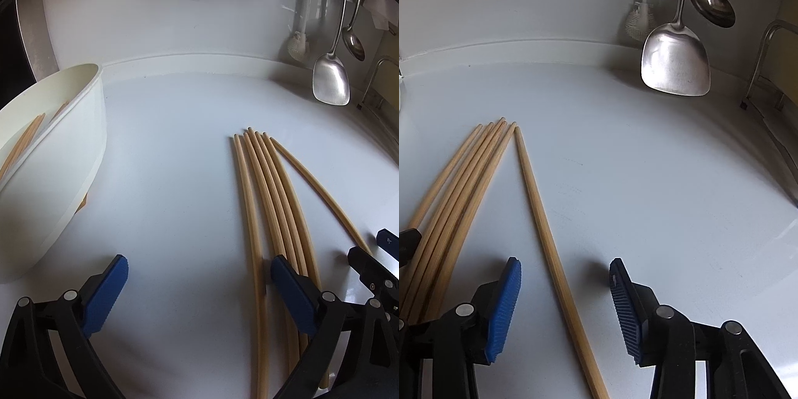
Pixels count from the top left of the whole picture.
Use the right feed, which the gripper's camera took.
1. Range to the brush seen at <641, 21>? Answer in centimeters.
26.5 centimeters from the camera.
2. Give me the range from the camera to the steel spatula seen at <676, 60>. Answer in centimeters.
24.5 centimeters from the camera.
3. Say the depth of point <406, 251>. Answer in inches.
Looks like 3.9 inches.
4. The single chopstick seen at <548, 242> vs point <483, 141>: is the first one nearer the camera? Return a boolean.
True
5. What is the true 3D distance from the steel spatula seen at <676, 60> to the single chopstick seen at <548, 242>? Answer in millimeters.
Somewhere around 257 millimeters.
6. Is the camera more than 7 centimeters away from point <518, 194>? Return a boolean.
True
